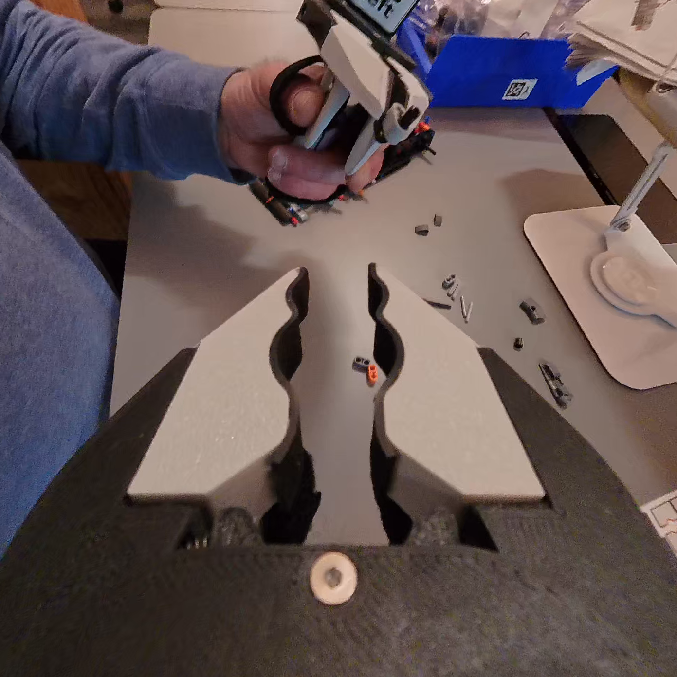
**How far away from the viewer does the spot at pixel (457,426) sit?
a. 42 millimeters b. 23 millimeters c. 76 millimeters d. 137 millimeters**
c

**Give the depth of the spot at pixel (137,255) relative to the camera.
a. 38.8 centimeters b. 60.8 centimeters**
a

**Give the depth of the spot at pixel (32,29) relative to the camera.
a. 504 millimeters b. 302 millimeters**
b

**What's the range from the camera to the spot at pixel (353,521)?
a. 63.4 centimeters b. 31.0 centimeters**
b

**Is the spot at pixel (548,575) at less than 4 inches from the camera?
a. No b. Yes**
b

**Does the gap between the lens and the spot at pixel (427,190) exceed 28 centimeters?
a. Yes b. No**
a

